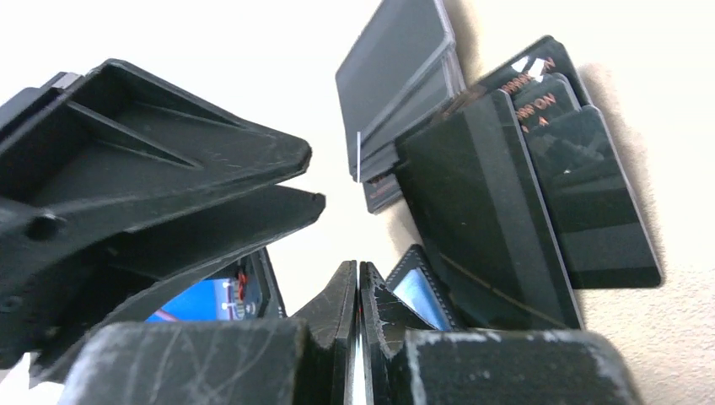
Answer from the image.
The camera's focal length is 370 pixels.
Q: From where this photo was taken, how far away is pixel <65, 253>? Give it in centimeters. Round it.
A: 11
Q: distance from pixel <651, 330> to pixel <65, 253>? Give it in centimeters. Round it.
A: 17
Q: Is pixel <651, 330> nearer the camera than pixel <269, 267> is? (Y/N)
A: Y
